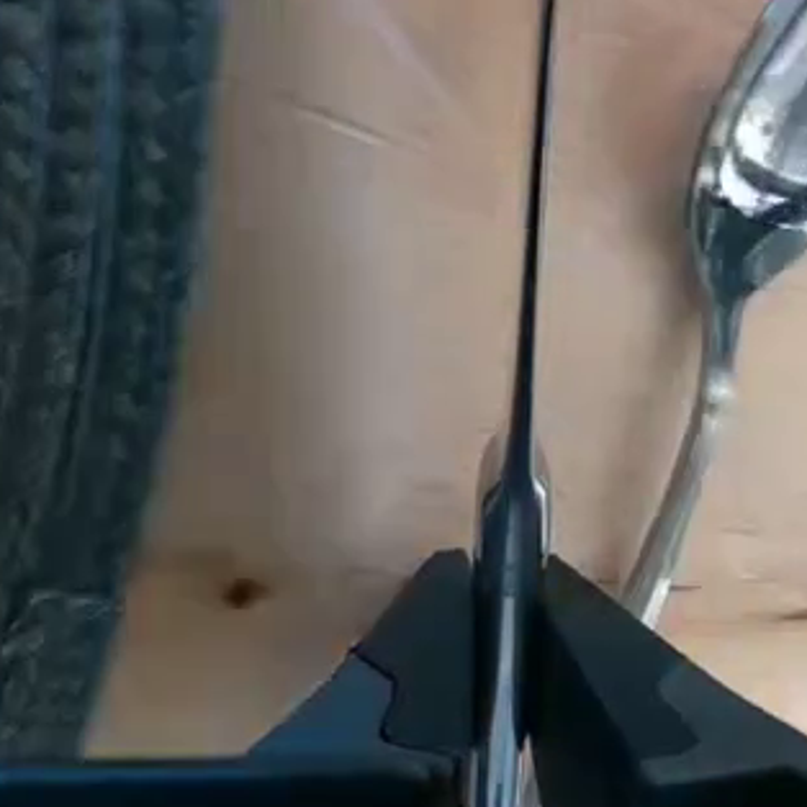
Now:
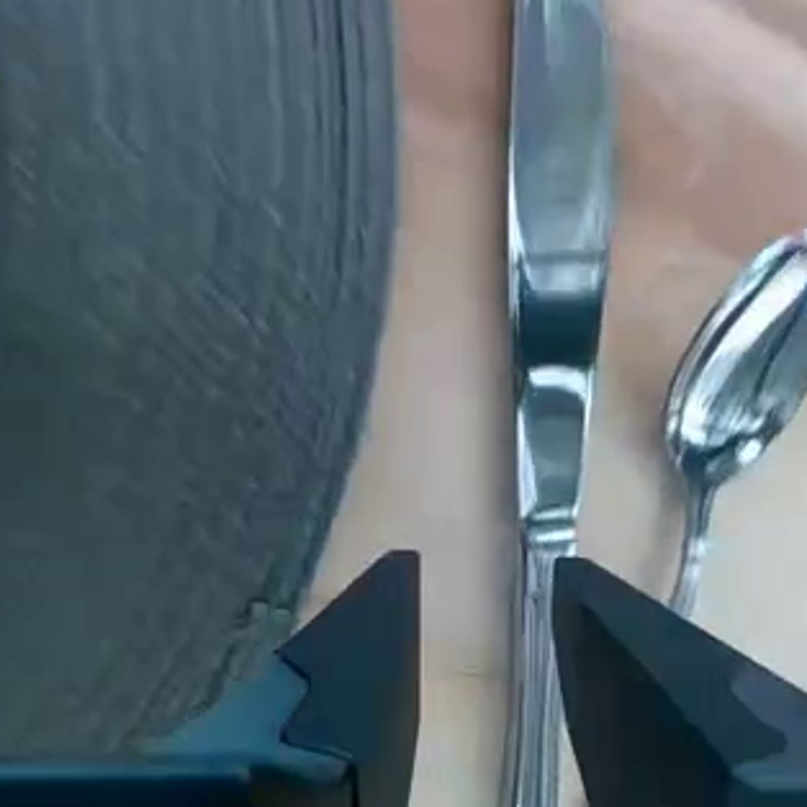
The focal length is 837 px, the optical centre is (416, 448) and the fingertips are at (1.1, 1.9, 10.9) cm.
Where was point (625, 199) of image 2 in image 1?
out of view
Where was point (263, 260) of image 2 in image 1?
out of view
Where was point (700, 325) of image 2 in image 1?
[751, 31]
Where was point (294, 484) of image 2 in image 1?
[71, 371]
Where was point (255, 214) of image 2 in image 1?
out of view
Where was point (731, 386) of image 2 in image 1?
[800, 114]
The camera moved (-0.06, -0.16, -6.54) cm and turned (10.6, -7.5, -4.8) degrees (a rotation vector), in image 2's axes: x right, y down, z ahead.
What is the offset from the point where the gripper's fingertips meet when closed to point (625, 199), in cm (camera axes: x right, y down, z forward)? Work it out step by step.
In image 1: out of view, so can't triangulate
Depth by eye ≈ 15.8 cm
Right of the camera = (x - centre x) × depth / focal length = (625 - 416) × 15.8 / 837 = 3.9 cm
Down from the camera = (y - centre y) × depth / focal length = (199 - 448) × 15.8 / 837 = -4.7 cm
Offset = (right, down, depth) - fingertips = (3.9, -4.7, 15.8) - (1.1, 1.9, 10.9) = (2.8, -6.6, 4.9) cm
Between the fingers? no
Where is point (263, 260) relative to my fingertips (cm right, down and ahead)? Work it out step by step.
In image 1: out of view, so can't triangulate
Depth by eye ≈ 13.0 cm
Right of the camera = (x - centre x) × depth / focal length = (263 - 416) × 13.0 / 837 = -2.4 cm
Down from the camera = (y - centre y) × depth / focal length = (260 - 448) × 13.0 / 837 = -2.9 cm
Offset = (right, down, depth) - fingertips = (-2.4, -2.9, 13.0) - (1.1, 1.9, 10.9) = (-3.5, -4.8, 2.1) cm
Between the fingers? no
